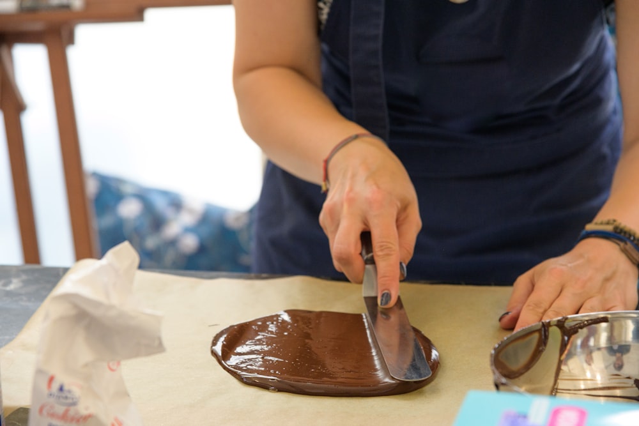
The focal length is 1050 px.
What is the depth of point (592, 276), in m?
1.03
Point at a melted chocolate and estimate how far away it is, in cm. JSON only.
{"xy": [312, 356], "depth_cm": 100.1}
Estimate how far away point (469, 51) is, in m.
1.17
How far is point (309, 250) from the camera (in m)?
1.27
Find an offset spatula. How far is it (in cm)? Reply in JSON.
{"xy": [391, 326], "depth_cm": 101.8}
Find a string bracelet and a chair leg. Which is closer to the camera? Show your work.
String bracelet: pixel (335, 151), depth ≈ 108.7 cm
Chair leg: pixel (69, 144), depth ≈ 209.4 cm
Depths: 108.7 < 209.4
Closer to the camera: string bracelet
